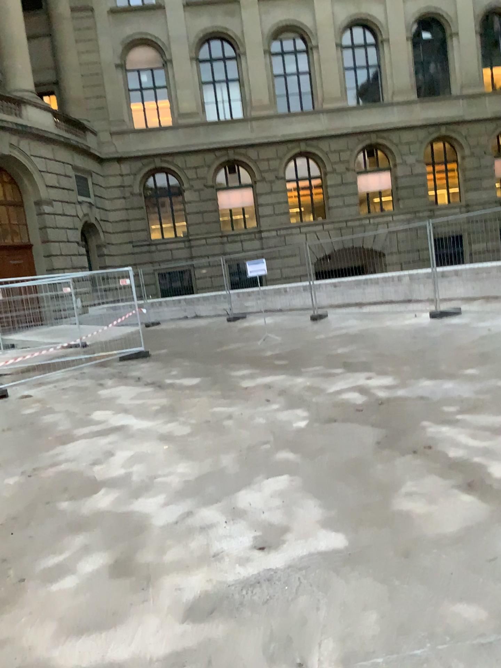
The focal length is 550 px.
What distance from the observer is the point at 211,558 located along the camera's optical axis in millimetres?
2859

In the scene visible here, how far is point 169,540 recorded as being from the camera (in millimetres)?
3141

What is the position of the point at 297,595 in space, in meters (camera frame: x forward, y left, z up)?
(2.44, -0.21, -1.18)

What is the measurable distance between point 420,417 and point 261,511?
2022mm

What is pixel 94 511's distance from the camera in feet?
12.2

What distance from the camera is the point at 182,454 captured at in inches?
188

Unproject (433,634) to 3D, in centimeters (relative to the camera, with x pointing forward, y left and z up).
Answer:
(207, -69, -115)

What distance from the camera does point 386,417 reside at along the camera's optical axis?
4.95m

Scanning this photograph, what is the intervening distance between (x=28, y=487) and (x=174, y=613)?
2.42 metres

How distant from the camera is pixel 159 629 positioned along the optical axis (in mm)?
2330

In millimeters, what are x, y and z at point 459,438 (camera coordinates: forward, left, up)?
(4164, -1578, -840)

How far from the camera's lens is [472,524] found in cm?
286

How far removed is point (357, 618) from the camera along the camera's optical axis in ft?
7.29

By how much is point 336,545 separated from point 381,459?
1267mm

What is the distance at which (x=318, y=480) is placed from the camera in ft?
12.3
